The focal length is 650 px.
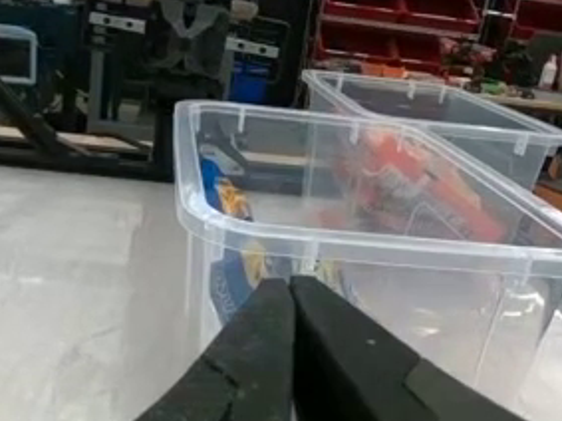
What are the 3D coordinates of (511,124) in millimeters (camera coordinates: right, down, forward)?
(212, -81, 616)

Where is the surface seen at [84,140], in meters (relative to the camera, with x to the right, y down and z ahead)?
(-0.262, -0.094, 0.830)

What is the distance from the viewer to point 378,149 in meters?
0.49

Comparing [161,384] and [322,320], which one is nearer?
[322,320]

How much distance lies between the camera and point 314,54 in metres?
4.33

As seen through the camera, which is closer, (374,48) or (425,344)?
(425,344)

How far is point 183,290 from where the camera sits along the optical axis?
50.4 cm

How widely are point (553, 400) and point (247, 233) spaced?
0.32 metres

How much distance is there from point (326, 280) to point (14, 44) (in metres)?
2.64

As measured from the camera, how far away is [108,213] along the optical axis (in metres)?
0.62

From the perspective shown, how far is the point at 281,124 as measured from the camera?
0.47m

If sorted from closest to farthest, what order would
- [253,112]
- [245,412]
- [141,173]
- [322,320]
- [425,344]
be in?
[245,412] < [322,320] < [425,344] < [253,112] < [141,173]

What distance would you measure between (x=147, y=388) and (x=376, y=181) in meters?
0.23

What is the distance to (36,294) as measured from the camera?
457 millimetres

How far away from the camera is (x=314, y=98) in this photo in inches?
25.82

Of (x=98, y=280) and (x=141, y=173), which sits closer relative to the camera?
(x=98, y=280)

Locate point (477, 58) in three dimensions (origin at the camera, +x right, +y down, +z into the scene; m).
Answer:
(1.026, -0.803, 3.461)

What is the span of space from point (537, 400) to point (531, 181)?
0.18 meters

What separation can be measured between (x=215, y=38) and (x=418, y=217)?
9.26 inches

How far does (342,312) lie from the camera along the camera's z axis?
0.297 feet

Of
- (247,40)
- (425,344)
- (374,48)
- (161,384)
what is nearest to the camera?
(425,344)

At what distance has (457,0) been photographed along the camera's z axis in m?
4.45

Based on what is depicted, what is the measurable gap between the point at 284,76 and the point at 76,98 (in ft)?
7.96
